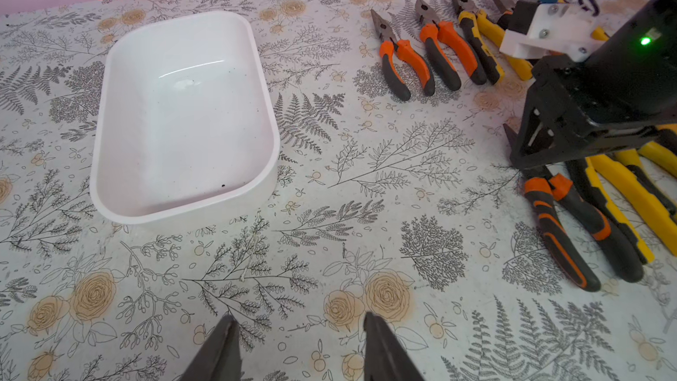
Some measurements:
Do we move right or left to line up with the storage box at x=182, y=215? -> Left
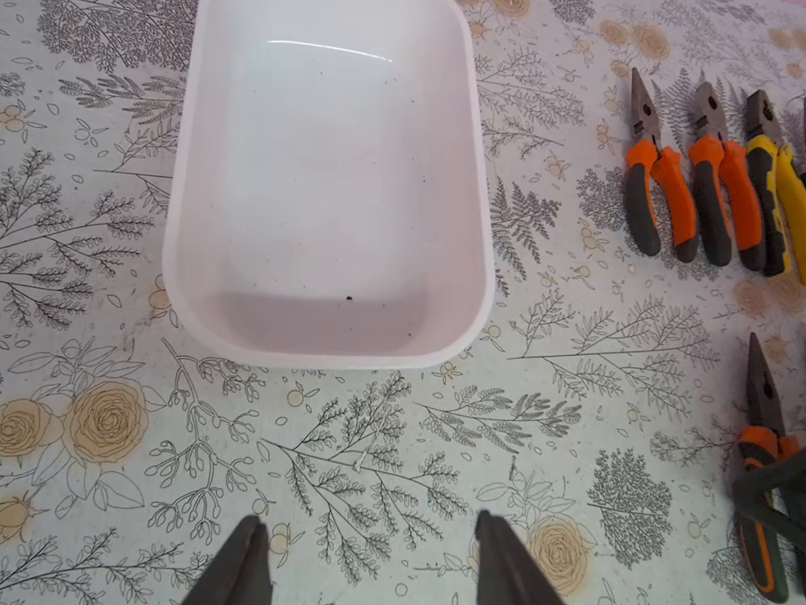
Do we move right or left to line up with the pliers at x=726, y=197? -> Right
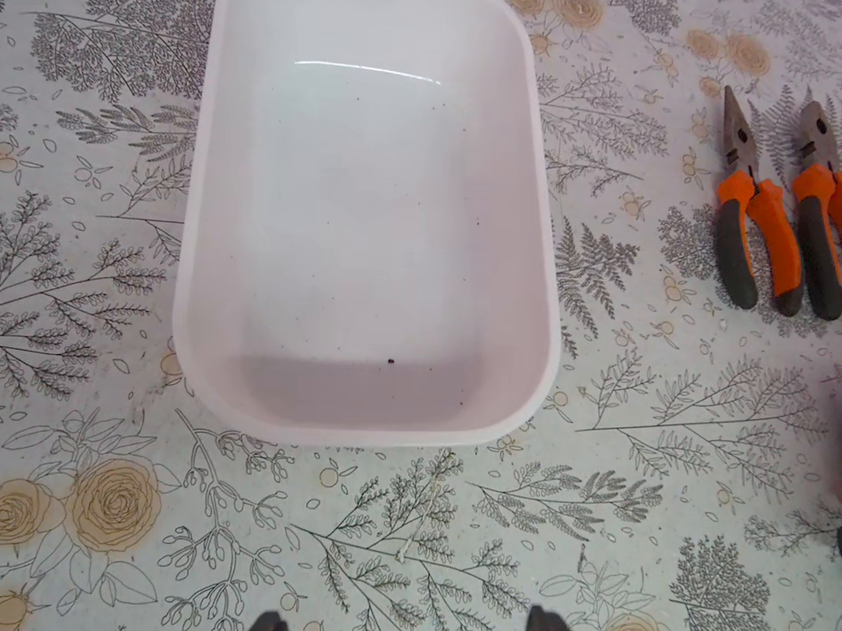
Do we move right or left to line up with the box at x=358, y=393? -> Left
